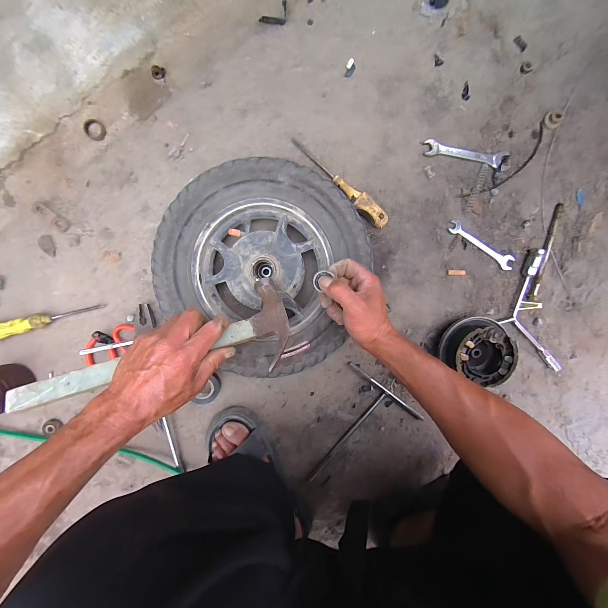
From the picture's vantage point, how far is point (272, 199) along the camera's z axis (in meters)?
0.40

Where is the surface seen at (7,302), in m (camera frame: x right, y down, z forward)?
(-0.510, -0.003, 0.453)

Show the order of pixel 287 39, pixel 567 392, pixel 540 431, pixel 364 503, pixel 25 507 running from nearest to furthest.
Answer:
pixel 25 507 < pixel 540 431 < pixel 364 503 < pixel 287 39 < pixel 567 392

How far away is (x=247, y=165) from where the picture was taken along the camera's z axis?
0.39 m

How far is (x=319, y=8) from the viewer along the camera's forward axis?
17.96 inches

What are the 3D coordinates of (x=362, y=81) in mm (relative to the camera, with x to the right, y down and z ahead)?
(104, -393, 467)

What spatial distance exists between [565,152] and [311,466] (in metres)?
0.77

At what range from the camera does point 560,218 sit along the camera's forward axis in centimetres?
49.9

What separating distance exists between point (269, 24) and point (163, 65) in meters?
0.19

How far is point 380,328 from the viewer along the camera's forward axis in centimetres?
33.1

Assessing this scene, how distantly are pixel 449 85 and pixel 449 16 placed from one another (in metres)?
0.12

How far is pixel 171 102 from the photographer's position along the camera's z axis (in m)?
0.45

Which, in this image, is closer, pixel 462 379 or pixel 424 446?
pixel 462 379

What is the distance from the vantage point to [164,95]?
449mm

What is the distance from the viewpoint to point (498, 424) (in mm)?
266

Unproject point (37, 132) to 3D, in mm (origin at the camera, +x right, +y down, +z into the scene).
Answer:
(-437, -282, 433)

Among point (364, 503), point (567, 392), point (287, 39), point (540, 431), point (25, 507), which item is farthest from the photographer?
point (567, 392)

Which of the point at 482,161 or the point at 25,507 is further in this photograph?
the point at 482,161

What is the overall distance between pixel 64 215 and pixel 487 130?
76.5 cm

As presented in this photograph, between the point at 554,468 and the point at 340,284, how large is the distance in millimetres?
262

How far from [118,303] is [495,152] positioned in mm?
732

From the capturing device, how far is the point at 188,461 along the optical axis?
49.5 cm
